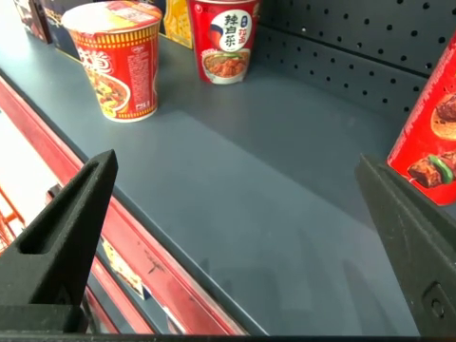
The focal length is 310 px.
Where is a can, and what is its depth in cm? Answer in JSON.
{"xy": [222, 18], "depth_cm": 37.2}
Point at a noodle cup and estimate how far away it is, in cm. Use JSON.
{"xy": [113, 27], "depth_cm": 29.9}
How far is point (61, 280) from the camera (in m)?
0.08
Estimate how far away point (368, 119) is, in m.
0.37
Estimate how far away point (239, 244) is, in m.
0.25
